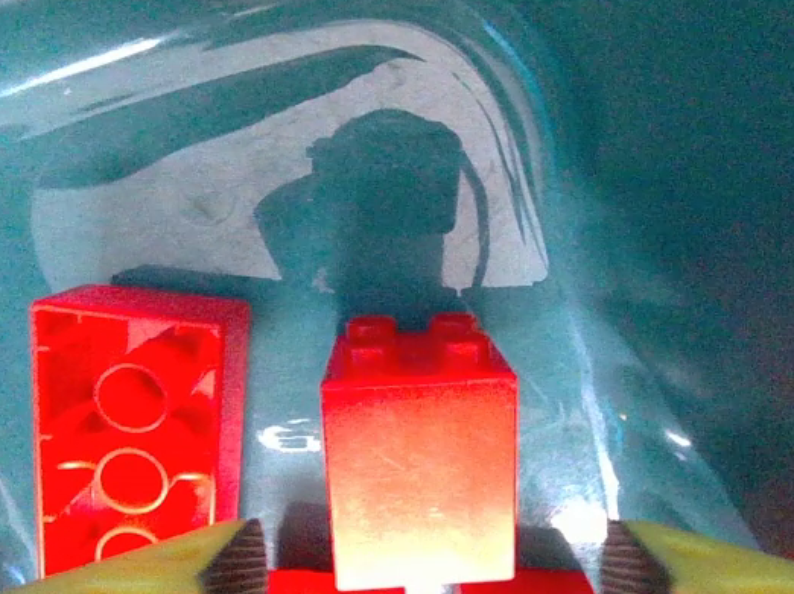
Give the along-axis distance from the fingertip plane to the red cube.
0.4 inches
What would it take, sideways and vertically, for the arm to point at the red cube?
0.1 inches left; 0.3 inches up
